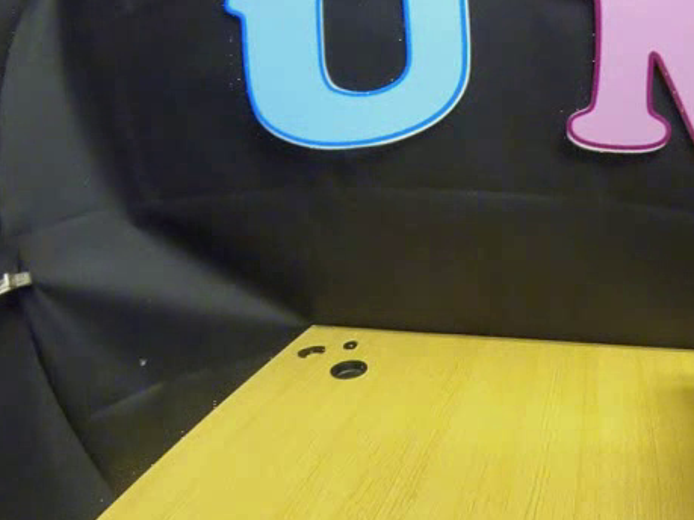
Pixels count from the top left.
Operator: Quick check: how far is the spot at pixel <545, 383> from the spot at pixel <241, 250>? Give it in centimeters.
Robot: 49.4 centimeters.
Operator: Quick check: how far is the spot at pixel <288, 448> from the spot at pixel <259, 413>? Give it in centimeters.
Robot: 9.4 centimeters.
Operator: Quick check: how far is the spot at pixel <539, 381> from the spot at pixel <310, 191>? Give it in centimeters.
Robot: 41.5 centimeters.
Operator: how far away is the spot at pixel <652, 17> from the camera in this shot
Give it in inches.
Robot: 15.4 inches.
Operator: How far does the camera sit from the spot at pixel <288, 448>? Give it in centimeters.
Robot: 50.8 centimeters.
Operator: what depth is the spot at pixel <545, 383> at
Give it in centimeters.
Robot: 55.3 centimeters.
